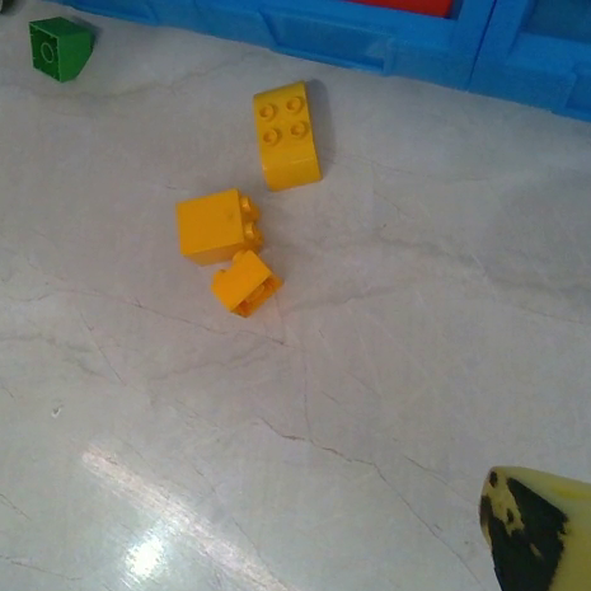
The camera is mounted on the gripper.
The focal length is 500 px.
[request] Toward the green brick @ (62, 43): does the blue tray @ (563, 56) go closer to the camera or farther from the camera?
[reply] farther
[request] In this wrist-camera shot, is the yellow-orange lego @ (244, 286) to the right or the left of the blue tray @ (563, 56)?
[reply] left
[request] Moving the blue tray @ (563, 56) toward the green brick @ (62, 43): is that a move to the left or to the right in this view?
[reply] left
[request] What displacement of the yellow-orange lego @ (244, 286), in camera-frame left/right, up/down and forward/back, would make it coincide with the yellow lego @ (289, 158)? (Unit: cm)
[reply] right by 2.6 centimetres; up by 7.4 centimetres; forward by 1.4 centimetres
